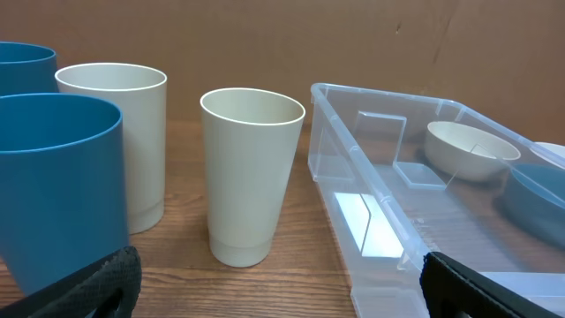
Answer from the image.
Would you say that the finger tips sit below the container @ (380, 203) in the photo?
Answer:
Yes.
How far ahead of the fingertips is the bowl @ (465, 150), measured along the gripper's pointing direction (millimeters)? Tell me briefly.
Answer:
Approximately 332 millimetres.
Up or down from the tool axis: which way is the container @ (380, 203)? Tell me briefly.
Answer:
It's down.
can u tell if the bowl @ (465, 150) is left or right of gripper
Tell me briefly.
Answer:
Looks like right.
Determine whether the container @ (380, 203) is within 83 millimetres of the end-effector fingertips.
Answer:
no
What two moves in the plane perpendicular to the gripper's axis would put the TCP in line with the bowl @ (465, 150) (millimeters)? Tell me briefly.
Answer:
The gripper should go 282 millimetres right and 109 millimetres down.
